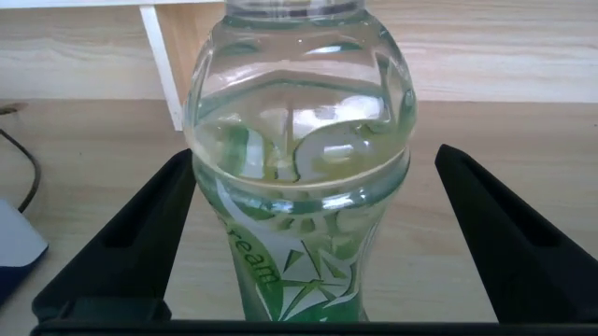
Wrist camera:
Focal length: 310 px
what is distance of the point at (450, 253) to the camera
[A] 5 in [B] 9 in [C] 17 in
B
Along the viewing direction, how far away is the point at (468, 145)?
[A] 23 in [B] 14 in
B
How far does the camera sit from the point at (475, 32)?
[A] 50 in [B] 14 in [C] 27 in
B
